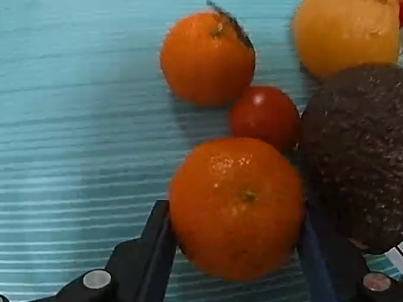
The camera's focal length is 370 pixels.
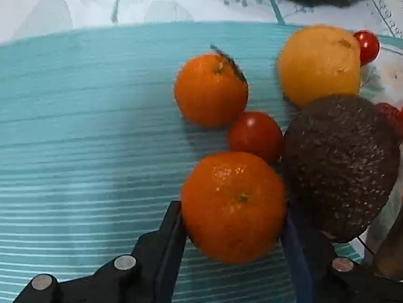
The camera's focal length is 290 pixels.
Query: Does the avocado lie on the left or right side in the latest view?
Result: Right.
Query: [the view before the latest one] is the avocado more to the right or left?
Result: Right.
